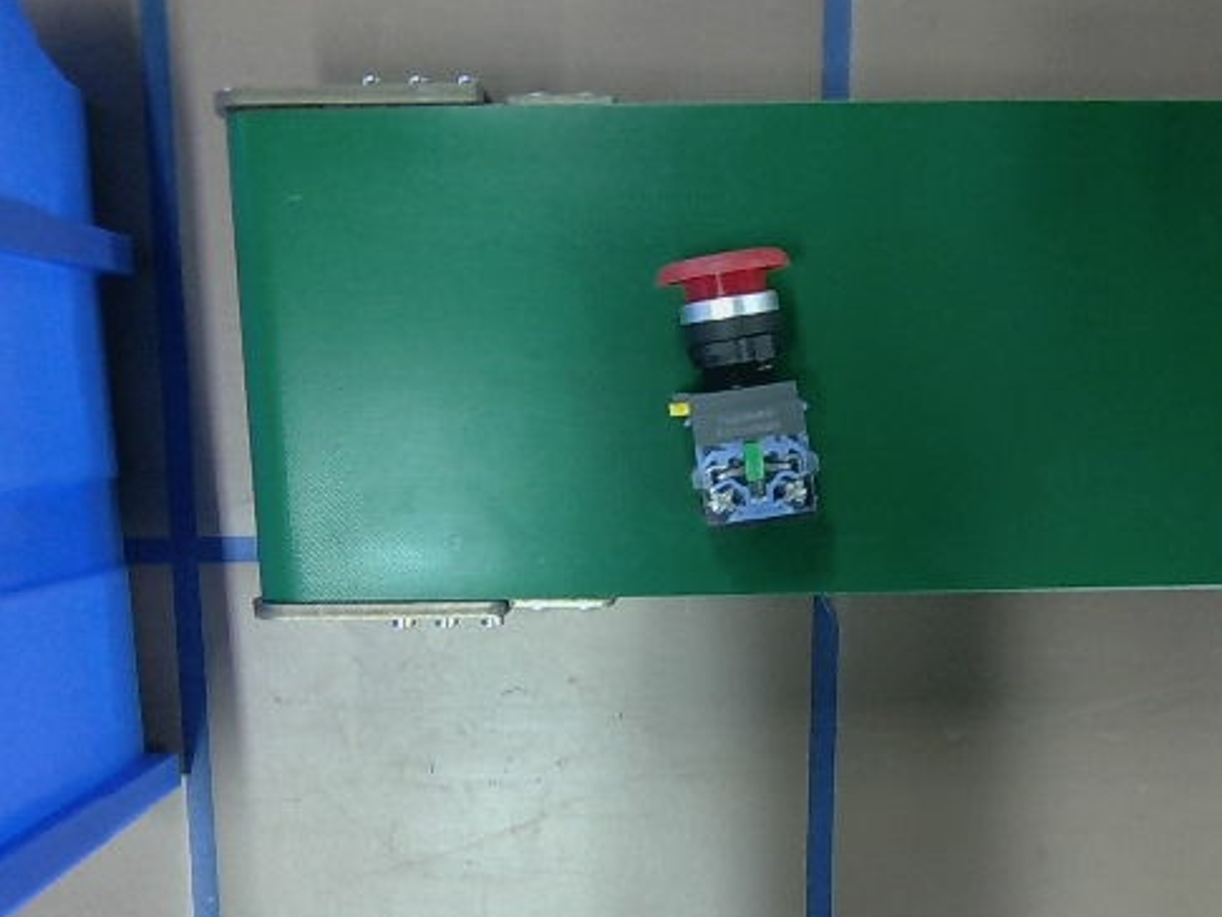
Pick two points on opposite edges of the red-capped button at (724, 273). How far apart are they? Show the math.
Physical size ≈ 3.8 cm
Endpoints: (658, 283), (783, 266)
Size in pixels = √((783 - 658)² + (283 - 266)²) = 126 px
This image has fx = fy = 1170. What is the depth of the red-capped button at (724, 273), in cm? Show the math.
Distance = focal length · physical size / size in pixels = 1170 · 3.8 / 126 = 35.3 cm
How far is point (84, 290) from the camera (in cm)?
40.1
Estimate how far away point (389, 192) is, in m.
0.353
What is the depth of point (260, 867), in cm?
45.4
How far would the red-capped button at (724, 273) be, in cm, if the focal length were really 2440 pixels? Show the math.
Distance = focal length · physical size / size in pixels = 2440 · 3.8 / 126 = 73.6 cm
